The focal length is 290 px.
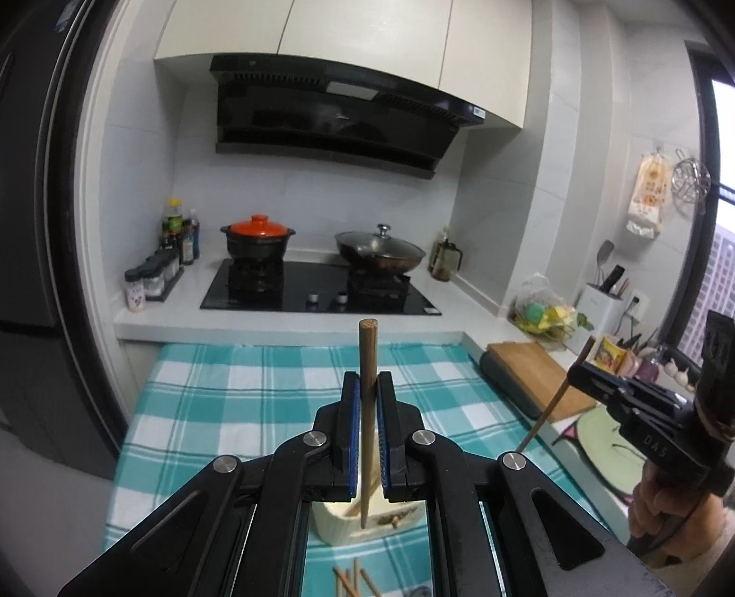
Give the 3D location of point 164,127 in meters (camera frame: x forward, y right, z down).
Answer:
(0.702, -0.698, -0.599)

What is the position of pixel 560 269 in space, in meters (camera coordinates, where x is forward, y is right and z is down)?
(0.932, 0.732, -0.115)

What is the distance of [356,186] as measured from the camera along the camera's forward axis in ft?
3.824

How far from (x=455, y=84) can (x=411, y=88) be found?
0.510ft

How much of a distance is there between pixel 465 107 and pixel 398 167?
0.428 metres

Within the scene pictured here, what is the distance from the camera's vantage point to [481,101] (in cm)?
76.9

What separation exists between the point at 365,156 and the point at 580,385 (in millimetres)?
1068

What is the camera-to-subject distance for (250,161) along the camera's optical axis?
0.997 m

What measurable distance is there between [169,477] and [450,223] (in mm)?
1408

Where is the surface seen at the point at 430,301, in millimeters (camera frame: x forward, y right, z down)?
(1037, 226, 11)

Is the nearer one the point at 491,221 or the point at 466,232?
the point at 491,221

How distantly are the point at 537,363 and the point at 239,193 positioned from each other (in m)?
1.207

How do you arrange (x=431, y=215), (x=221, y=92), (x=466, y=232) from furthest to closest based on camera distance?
(x=431, y=215)
(x=466, y=232)
(x=221, y=92)

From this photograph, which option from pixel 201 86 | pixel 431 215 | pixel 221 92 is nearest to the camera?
pixel 221 92

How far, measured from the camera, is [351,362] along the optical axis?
72.3 centimetres

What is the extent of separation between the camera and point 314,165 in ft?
3.539

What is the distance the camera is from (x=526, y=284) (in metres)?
0.972

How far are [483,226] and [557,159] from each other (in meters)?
0.423

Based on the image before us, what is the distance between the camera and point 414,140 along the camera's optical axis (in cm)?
98.6

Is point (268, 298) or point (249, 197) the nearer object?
point (268, 298)

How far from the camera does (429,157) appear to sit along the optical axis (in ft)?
3.453

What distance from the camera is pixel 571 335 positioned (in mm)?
849

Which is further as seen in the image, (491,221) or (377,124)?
(491,221)
